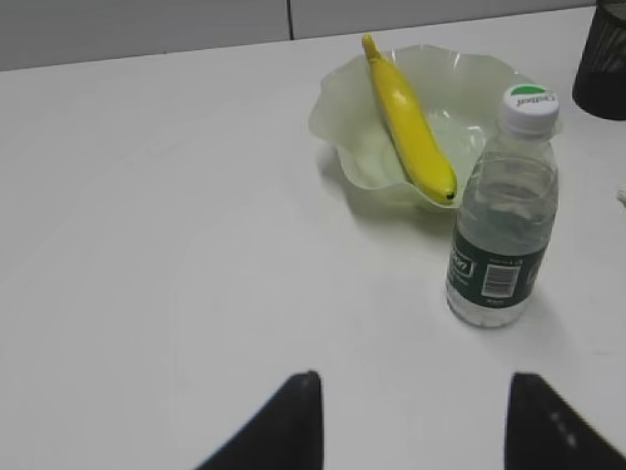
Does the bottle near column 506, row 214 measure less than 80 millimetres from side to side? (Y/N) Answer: Y
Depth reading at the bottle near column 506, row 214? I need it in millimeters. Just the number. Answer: 360
